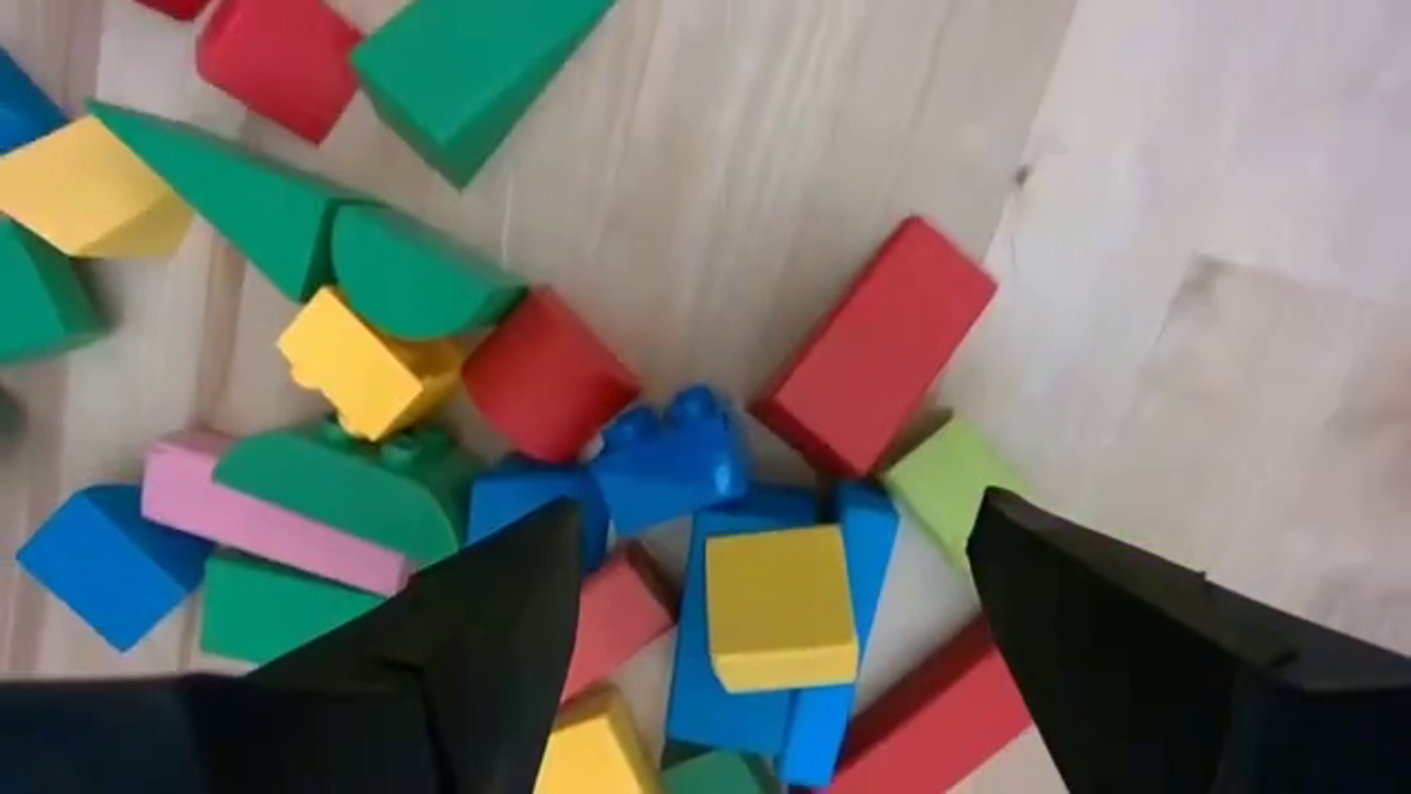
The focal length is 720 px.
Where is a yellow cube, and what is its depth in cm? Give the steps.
Location: (777, 572)
Opposite edges: (772, 533), (788, 686)
Size in pixels = √((788 - 772)² + (686 - 533)²) = 154 px
True size ≈ 3.1 cm
Depth = focal length · true size / size in pixels = 720 · 3.1 / 154 = 14.5 cm
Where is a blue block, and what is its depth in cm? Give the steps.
Location: (120, 565)
Opposite edges: (62, 508), (175, 607)
Size in pixels = √((175 - 62)² + (607 - 508)²) = 150 px
True size ≈ 3.7 cm
Depth = focal length · true size / size in pixels = 720 · 3.7 / 150 = 17.8 cm
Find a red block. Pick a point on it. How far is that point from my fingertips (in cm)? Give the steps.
Where the fingertips would meet: pixel (777, 522), depth ≈ 10.9 cm
Red block: pixel (841, 398), depth ≈ 16.1 cm
Ahead = object depth - fingertip depth = 16.1 - 10.9 = 5.2 cm
Right of the fingertips ≈ 1.9 cm
Down from the fingertips ≈ -1.9 cm
Distance = √(ahead² + right² + down²) = √(5.2² + 1.9² + (-1.9)²) = 5.9 cm
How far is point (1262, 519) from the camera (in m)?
0.181
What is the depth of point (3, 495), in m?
0.208
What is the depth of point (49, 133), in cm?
17.9
